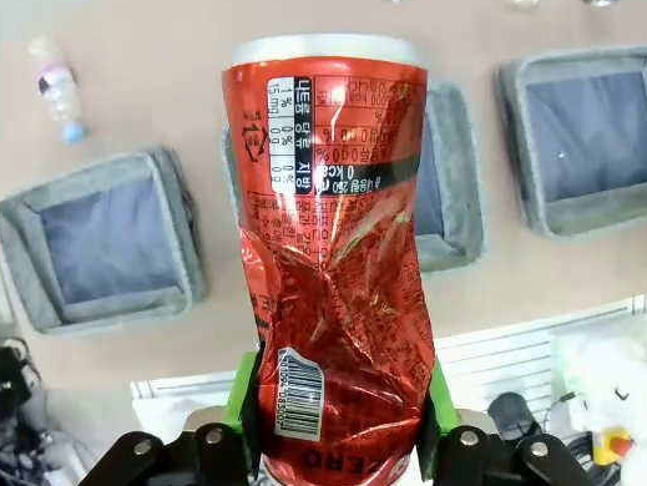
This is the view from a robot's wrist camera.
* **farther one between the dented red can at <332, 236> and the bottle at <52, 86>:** the bottle
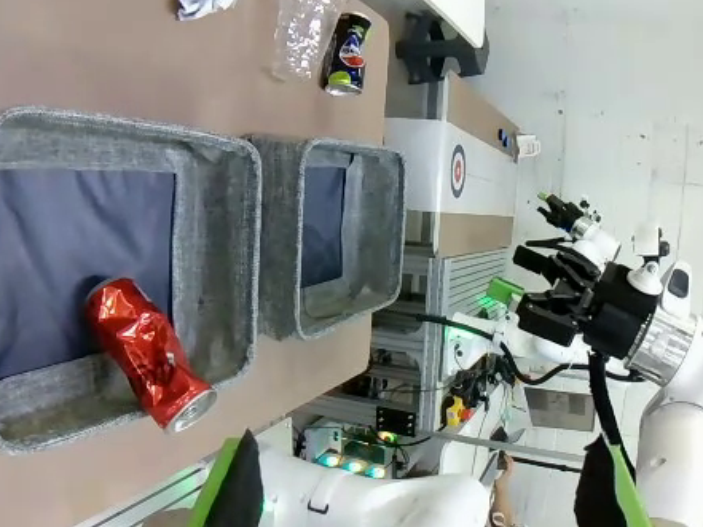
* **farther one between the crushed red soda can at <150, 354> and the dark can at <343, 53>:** the dark can
